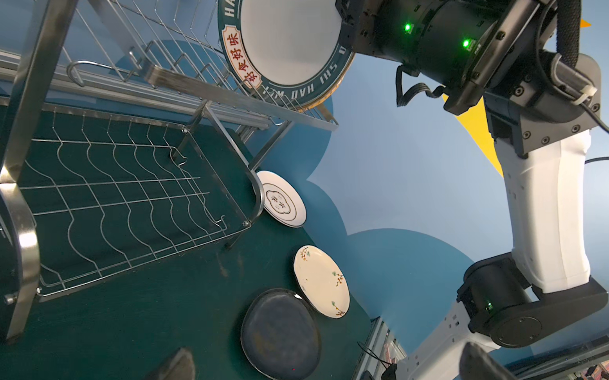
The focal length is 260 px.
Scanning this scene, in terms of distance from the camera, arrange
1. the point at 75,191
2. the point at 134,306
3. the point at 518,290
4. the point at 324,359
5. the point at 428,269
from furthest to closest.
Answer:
the point at 428,269
the point at 324,359
the point at 75,191
the point at 134,306
the point at 518,290

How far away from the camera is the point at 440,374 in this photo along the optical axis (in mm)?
371

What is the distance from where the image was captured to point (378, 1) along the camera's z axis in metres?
0.237

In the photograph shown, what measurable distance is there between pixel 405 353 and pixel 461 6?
850 millimetres

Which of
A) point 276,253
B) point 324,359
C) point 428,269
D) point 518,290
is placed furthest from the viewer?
point 428,269

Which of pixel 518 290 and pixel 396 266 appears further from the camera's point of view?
pixel 396 266

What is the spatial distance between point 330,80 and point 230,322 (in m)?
0.395

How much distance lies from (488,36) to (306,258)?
0.597 m

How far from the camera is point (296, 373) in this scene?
1.512 ft

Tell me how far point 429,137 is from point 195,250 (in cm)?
61.3

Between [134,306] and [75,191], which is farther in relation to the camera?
[75,191]

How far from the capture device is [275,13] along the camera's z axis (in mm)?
371

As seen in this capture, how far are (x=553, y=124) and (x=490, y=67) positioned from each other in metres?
0.069

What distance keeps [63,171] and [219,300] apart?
297 mm

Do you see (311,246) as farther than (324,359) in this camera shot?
Yes

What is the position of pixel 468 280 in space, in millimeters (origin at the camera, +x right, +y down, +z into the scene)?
(240, 124, 358)

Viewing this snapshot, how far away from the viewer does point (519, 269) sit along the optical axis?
0.301 meters

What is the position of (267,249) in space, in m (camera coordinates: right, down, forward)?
(-0.085, 0.135, 0.631)

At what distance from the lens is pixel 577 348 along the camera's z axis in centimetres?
55.8

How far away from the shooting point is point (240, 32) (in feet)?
1.241

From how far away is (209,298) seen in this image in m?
0.454

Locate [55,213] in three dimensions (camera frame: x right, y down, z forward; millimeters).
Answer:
(-332, 30, 382)

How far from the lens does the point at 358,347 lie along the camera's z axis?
2.078 ft
